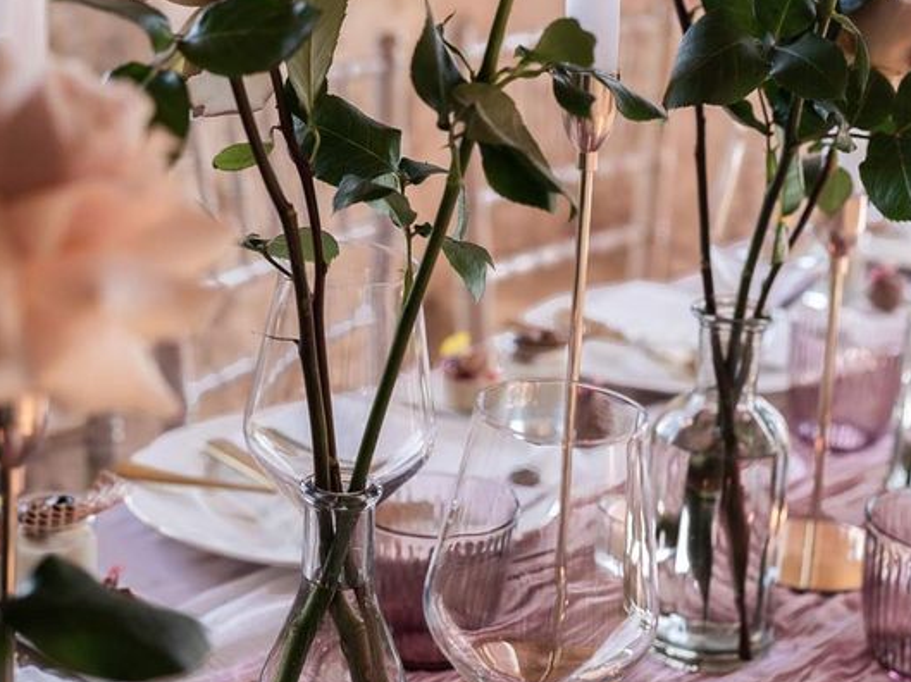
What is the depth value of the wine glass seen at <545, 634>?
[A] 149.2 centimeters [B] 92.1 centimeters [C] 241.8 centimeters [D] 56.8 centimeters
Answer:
B
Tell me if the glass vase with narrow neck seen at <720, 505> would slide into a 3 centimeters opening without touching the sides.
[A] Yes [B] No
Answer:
B
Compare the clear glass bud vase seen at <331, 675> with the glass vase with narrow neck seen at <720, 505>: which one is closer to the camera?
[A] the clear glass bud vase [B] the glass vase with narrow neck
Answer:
A
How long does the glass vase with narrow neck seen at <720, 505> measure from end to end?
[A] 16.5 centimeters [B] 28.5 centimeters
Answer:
A
